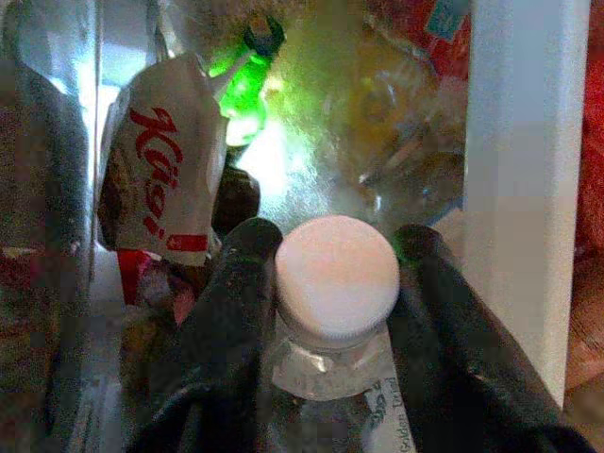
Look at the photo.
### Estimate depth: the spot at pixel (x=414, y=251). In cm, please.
8.5 centimeters

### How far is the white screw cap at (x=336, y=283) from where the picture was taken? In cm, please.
8.2 centimeters

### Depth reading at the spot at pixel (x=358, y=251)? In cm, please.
8.4 centimeters

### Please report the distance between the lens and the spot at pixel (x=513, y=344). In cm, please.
6.3 centimeters

